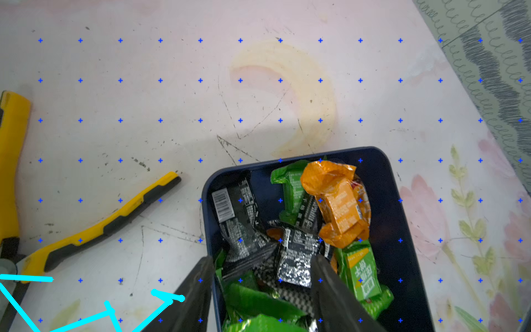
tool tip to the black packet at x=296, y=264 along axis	43 millimeters
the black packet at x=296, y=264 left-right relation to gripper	Right
